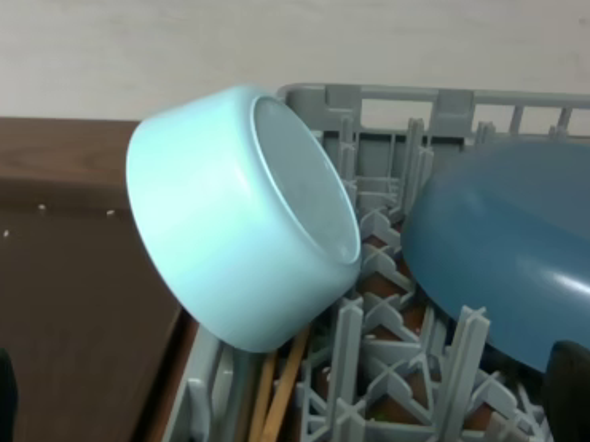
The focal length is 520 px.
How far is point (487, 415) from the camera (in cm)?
27.1
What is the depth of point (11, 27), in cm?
58.6
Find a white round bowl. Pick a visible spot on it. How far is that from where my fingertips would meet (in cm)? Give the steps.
Where the fingertips would meet: pixel (279, 388), depth ~ 9.5 cm
White round bowl: pixel (244, 217), depth ~ 18.5 cm
Forward = object depth - fingertip depth = 18.5 - 9.5 = 9.0 cm
Right of the fingertips ~ -1.2 cm
Down from the fingertips ~ -2.8 cm
Straight-line distance = sqrt(forward**2 + right**2 + down**2) = sqrt(9.0**2 + (-1.2)**2 + (-2.8)**2) = 9.5 cm
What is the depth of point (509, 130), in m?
0.45
